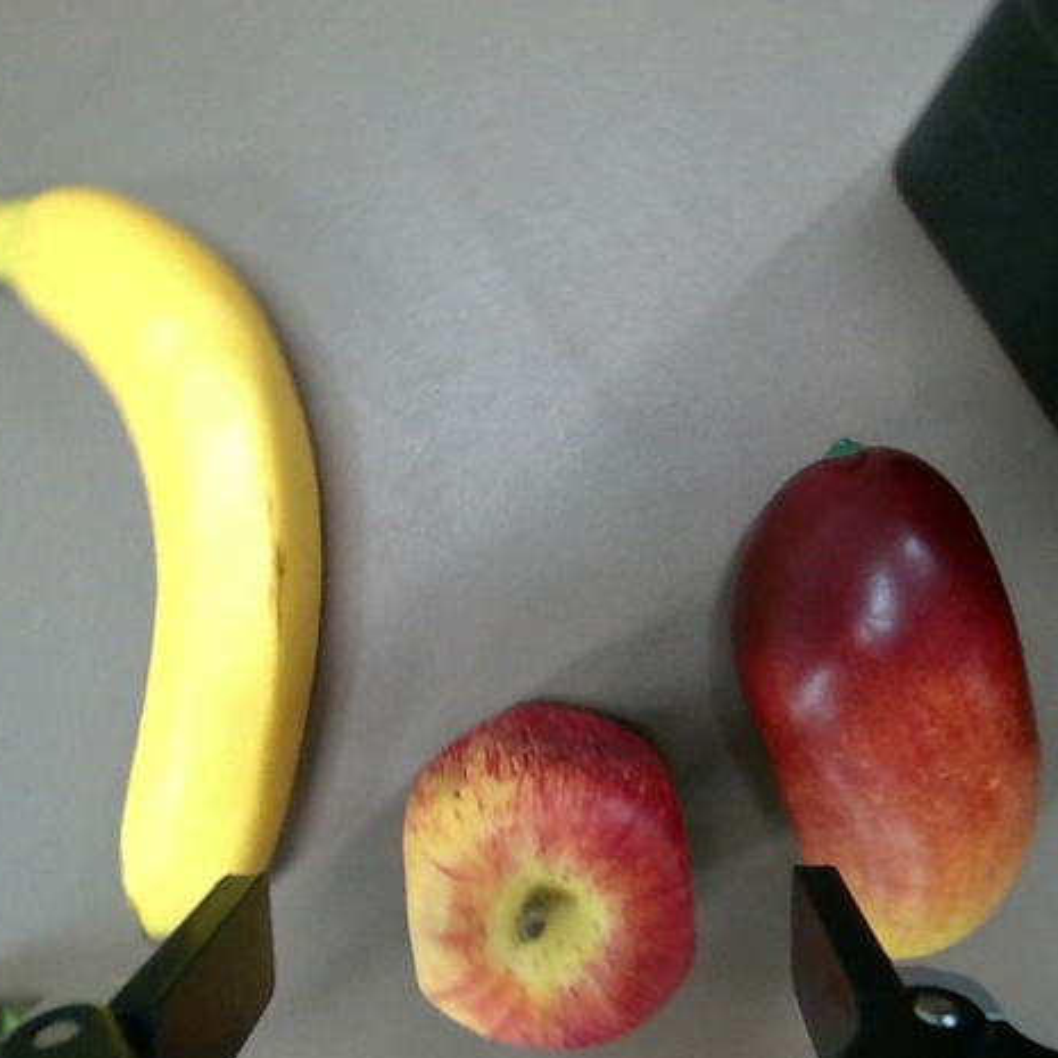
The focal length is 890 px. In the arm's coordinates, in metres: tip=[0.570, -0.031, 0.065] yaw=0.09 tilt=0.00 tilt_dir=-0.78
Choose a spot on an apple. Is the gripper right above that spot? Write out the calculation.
Apple: at (544, 872)
Going straight down, the gripper lands at: (541, 852)
Gap right in the picture ≈ 0.001 m
Gap up in the picture ≈ -0.004 m
Picture right, in the arm's axes = (cos(yaw), sin(yaw)) = (cos(0.09), sin(0.09)) = (0.996, 0.090)
Picture up, in the arm's axes = (-sin(yaw), cos(yaw)) = (-0.090, 0.996)
Move = gap right × picture right + gap up × picture up = 0.001 × (0.996, 0.090) + (-0.004) × (-0.090, 0.996) = (0.001, -0.004) m
New position = tip + move = (0.570, -0.031) + (0.001, -0.004) = (0.571, -0.035) m
Length of the move = √(0.001² + (-0.004)²) = 0.004 m
Lined up (within 0.02 m)? 0.004 < 0.02, so yes
